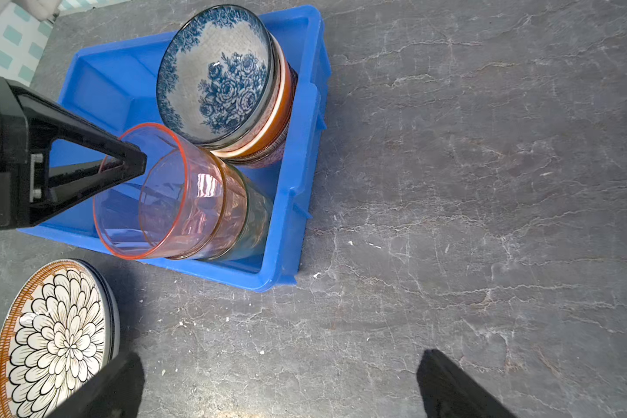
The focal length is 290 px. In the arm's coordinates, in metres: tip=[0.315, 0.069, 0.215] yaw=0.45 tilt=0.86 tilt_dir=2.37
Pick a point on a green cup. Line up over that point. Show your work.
Green cup: at (253, 222)
Going straight down, the gripper lands at: (357, 332)
Offset right in the image: about -0.074 m
Offset up in the image: about 0.088 m
Image right, in the arm's axes = (cos(yaw), sin(yaw)) = (cos(0.45), sin(0.45)) = (0.900, 0.435)
Image up, in the arm's axes = (-sin(yaw), cos(yaw)) = (-0.435, 0.900)
Move = offset right * image right + offset up * image up = -0.074 * (0.900, 0.435) + 0.088 * (-0.435, 0.900) = (-0.105, 0.047) m
New position = tip + move = (0.315, 0.069) + (-0.105, 0.047) = (0.210, 0.116) m
Distance to move = sqrt((-0.105)^2 + 0.047^2) = 0.115 m
Lined up already (within 0.02 m)? 0.115 >= 0.02, so no
